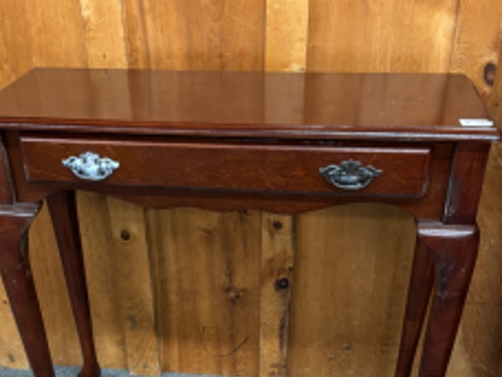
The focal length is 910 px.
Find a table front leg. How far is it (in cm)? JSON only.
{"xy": [437, 340], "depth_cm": 148.4}
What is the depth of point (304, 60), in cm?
163.2
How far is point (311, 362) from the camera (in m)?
1.96
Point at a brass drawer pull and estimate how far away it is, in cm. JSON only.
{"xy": [348, 175], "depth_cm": 134.6}
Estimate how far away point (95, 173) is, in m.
1.40
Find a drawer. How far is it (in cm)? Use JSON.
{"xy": [227, 168], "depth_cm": 137.0}
